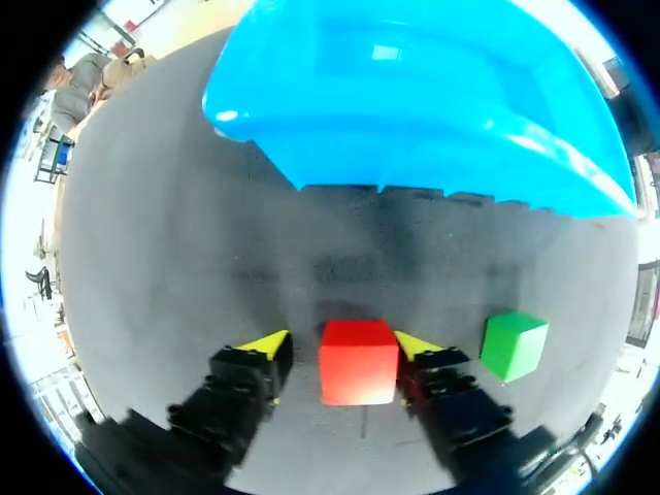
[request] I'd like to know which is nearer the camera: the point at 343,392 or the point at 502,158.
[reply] the point at 502,158
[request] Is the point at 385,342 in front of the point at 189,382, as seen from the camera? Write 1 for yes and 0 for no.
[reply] 1
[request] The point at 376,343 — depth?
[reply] Its depth is about 7.5 cm.
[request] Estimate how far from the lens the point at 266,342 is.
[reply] It's roughly 8.6 cm from the lens.
